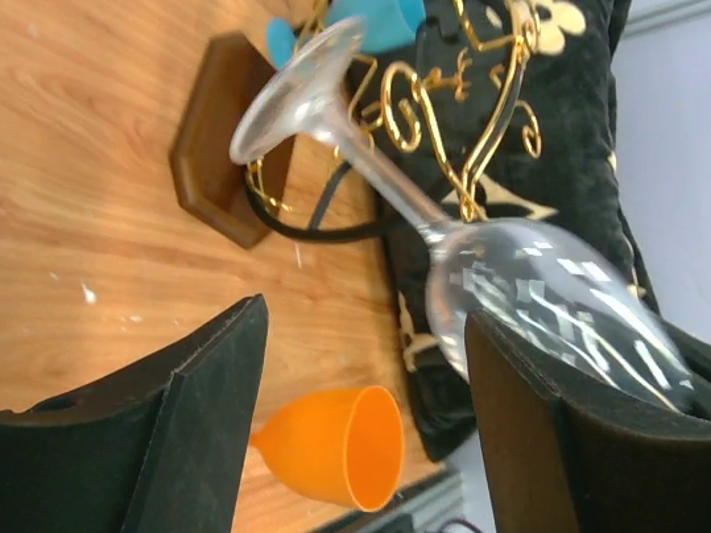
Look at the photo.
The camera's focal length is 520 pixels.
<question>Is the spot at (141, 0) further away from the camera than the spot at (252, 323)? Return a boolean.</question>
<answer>True</answer>
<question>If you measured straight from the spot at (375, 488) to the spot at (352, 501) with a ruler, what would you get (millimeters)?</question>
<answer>~43 millimeters.</answer>
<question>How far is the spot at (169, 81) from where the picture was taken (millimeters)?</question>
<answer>~462 millimeters.</answer>
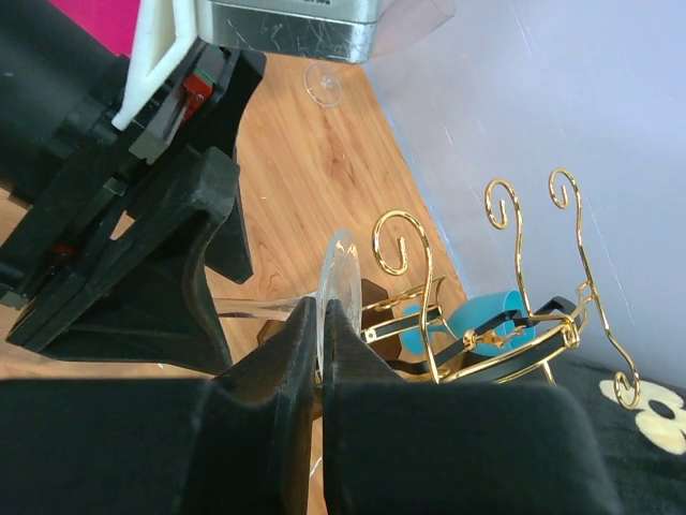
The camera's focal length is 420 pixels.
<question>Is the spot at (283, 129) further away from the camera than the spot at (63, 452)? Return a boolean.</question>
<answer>True</answer>
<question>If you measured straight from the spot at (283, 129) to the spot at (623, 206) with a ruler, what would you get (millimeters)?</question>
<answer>~458 millimeters.</answer>
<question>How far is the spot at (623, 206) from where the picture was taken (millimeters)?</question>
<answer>~543 millimeters.</answer>
